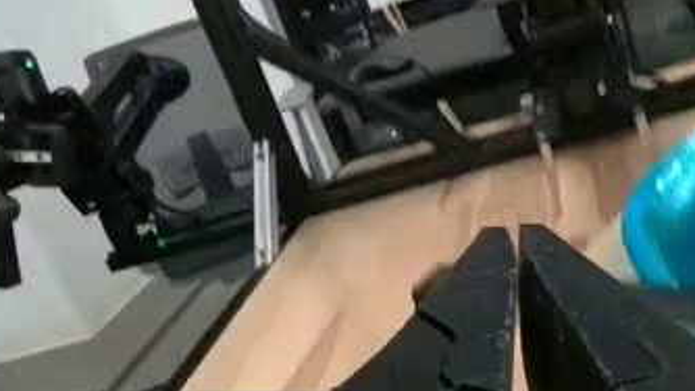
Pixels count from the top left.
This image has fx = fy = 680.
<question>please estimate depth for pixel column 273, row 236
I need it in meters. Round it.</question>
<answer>The depth is 0.79 m.</answer>
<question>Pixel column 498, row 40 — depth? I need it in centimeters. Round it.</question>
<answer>I'd estimate 117 cm.</answer>
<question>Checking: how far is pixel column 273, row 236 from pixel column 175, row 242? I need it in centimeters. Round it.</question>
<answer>About 20 cm.</answer>
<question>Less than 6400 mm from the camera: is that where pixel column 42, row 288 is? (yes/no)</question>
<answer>Yes</answer>
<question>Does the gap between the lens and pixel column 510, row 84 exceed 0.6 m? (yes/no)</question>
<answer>Yes</answer>
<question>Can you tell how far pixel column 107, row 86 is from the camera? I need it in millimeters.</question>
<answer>It's 943 mm away.</answer>
